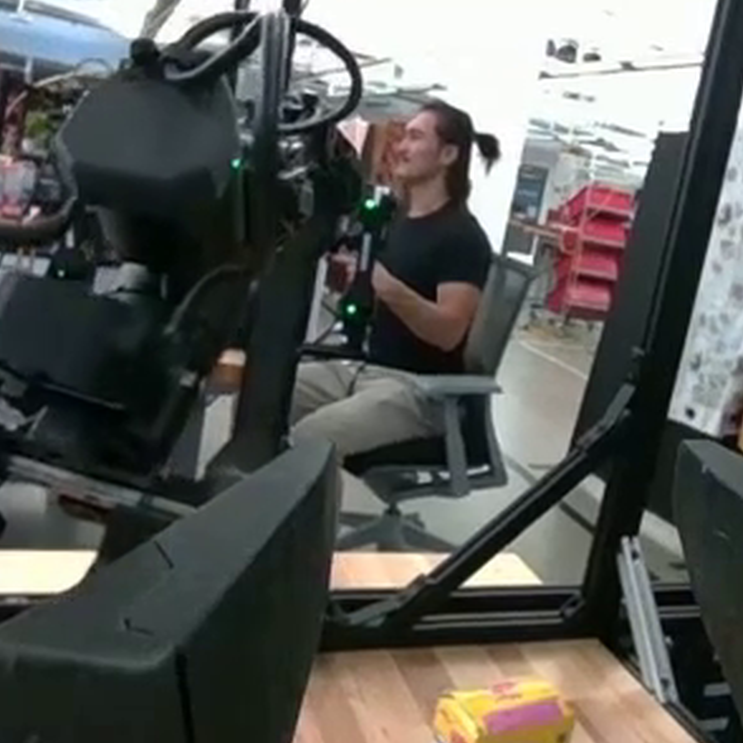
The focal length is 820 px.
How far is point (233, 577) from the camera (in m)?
0.068
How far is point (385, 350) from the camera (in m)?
2.385
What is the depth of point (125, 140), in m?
0.294
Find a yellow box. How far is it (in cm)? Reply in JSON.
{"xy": [501, 726], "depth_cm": 46.9}
